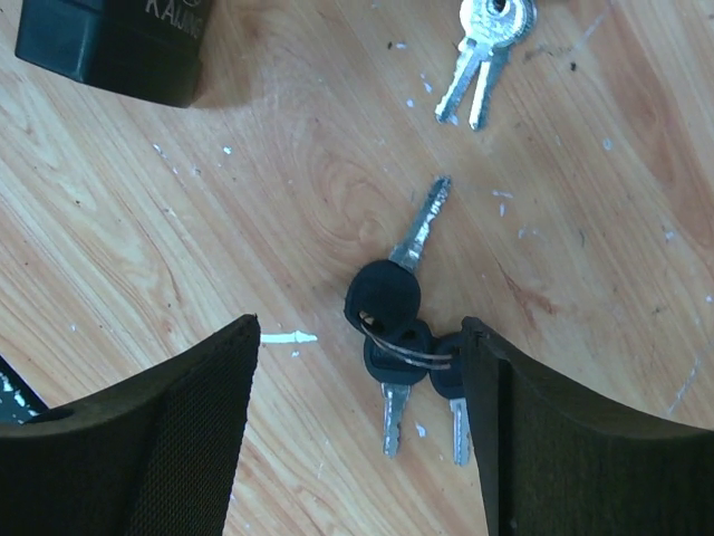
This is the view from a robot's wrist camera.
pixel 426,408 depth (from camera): 195 millimeters
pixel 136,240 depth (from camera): 188 millimeters
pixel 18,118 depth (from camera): 180 millimeters
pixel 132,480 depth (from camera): 73 millimeters
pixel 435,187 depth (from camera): 165 millimeters
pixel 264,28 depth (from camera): 159 millimeters
